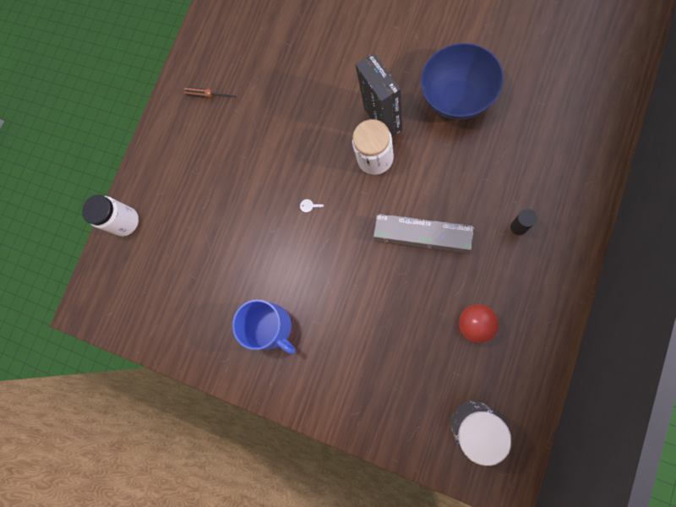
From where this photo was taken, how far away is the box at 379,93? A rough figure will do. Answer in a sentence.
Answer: Along the camera's viewing axis, the box at 379,93 is 80 cm out.
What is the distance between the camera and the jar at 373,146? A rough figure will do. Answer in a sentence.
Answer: Along the camera's viewing axis, the jar at 373,146 is 85 cm out.
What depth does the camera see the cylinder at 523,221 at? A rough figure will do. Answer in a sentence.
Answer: The cylinder at 523,221 sits 82 cm from the camera.
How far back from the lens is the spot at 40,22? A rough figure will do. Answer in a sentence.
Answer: The spot at 40,22 lies at roughly 197 cm from the camera.
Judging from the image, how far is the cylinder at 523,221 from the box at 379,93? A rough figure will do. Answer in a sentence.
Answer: The direct distance between the cylinder at 523,221 and the box at 379,93 works out to 34 cm.
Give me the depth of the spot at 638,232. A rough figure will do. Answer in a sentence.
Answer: The estimated depth of the spot at 638,232 from the camera is 74 cm.
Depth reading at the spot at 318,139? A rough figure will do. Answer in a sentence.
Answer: The estimated depth of the spot at 318,139 from the camera is 98 cm.
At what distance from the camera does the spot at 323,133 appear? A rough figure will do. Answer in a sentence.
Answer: The spot at 323,133 lies at roughly 98 cm from the camera.
